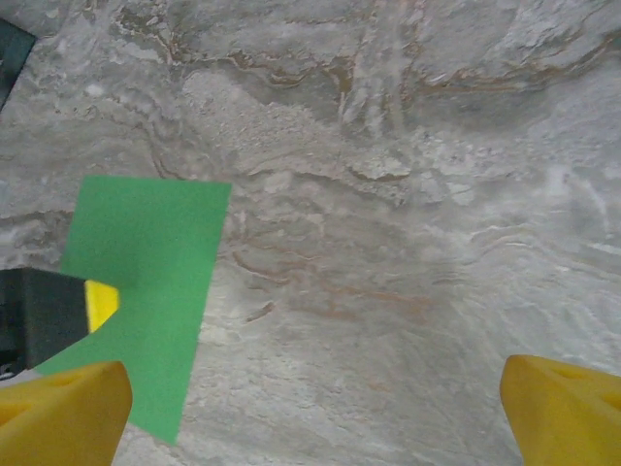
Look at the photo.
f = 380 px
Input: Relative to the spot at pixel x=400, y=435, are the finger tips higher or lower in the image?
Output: Higher.
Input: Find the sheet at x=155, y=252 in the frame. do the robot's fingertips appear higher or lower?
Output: Lower.
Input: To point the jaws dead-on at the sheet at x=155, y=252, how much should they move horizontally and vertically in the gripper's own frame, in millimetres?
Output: Left: 130 millimetres, down: 77 millimetres.
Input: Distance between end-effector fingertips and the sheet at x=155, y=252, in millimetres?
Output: ~259 millimetres.
